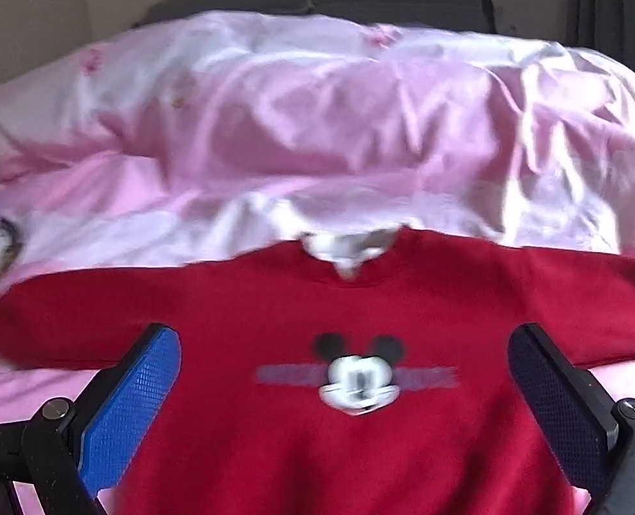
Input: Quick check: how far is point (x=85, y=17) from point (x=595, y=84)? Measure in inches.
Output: around 102.2 inches
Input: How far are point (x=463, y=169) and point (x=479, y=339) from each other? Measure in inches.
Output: around 8.7 inches
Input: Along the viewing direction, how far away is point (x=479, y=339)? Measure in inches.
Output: around 13.7 inches
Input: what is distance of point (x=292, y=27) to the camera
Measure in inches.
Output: around 24.3 inches
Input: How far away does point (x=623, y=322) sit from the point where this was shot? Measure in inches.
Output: around 12.7 inches
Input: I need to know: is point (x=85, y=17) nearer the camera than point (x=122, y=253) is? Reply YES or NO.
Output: NO
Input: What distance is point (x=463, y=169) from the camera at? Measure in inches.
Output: around 18.1 inches
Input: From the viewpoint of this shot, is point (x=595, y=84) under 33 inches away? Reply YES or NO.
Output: YES
